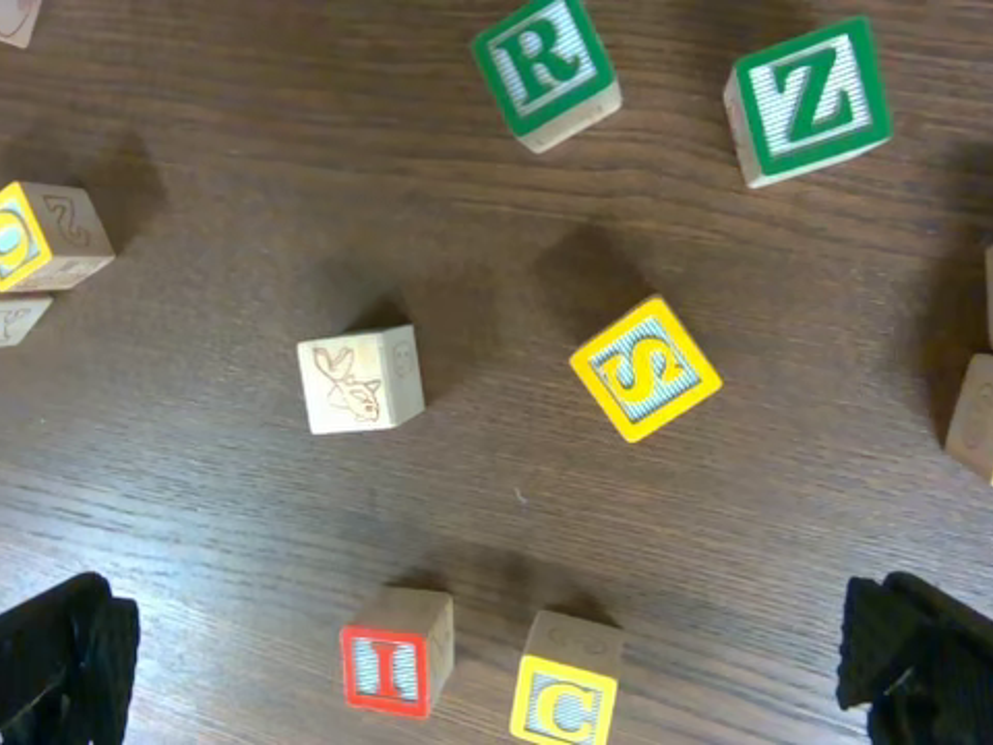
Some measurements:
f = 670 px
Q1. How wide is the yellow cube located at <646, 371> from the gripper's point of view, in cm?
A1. 2.9 centimeters

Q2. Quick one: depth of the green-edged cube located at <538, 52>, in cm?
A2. 17.8 centimeters

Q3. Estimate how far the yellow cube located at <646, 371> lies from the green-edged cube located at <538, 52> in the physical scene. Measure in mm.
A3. 90 millimeters

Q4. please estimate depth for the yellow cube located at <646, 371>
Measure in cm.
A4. 18.3 centimeters

